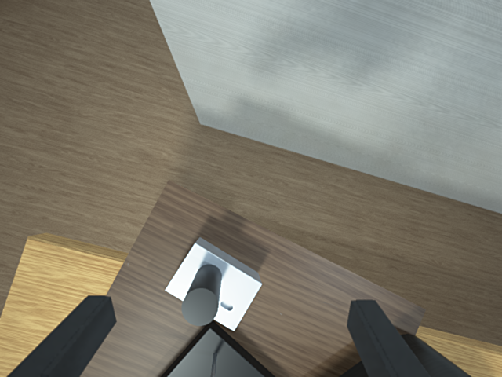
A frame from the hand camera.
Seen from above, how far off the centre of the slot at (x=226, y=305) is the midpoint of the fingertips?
0.053 m
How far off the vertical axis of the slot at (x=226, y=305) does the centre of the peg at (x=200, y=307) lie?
0.032 m
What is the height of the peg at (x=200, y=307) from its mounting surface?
0.058 m
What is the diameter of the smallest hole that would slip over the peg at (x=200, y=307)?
0.025 m
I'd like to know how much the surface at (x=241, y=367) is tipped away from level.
0 deg
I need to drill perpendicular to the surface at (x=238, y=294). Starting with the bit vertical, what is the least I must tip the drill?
0 deg
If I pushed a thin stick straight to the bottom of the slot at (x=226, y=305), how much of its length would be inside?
0.004 m
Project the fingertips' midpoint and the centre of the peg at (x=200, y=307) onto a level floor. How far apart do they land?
0.033 m
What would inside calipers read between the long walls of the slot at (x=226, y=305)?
0.006 m
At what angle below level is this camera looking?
84 deg
